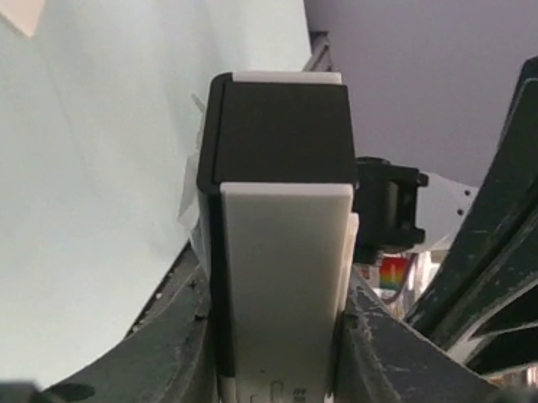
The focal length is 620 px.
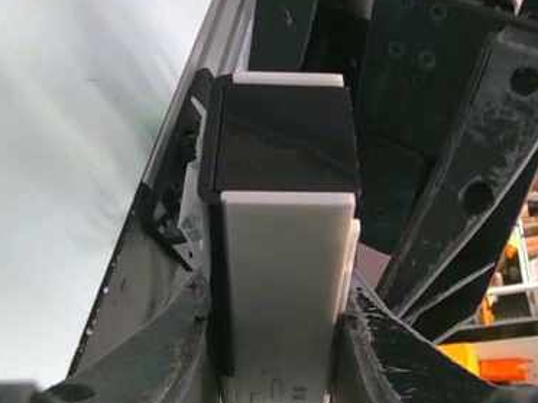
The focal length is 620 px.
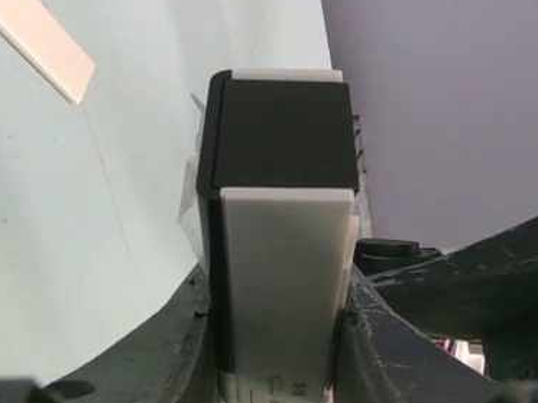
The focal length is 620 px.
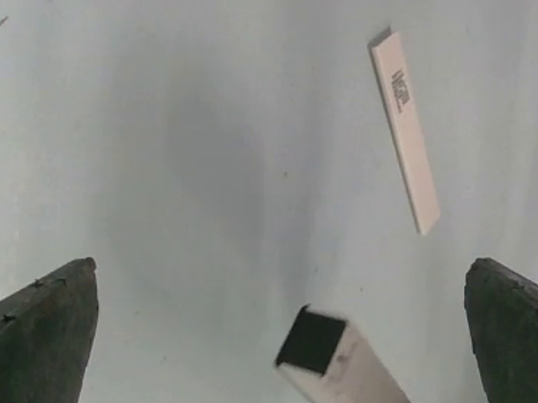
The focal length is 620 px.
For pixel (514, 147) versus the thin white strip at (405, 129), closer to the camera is the thin white strip at (405, 129).
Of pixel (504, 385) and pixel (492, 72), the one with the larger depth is pixel (492, 72).
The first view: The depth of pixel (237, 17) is 54.3 centimetres.
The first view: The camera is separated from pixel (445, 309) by 21.4 centimetres.
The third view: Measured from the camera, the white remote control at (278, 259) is 10.0 centimetres away.
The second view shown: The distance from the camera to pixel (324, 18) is 18.9 centimetres.
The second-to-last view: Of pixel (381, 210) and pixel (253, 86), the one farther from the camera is pixel (381, 210).
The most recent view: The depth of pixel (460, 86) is 47.9 centimetres.
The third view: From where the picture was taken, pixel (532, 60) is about 70.3 centimetres away.
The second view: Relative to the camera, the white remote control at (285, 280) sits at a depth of 9.8 centimetres.
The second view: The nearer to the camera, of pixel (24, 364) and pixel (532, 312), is pixel (24, 364).
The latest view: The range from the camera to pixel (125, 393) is 28.8 centimetres.
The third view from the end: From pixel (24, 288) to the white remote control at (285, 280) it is 30.1 centimetres.
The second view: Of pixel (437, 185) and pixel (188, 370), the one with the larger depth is pixel (437, 185).
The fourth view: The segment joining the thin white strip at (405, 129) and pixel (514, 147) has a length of 19.3 centimetres.
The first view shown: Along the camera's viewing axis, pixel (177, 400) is 7.0 centimetres out.
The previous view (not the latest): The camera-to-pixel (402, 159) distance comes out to 81.9 centimetres.
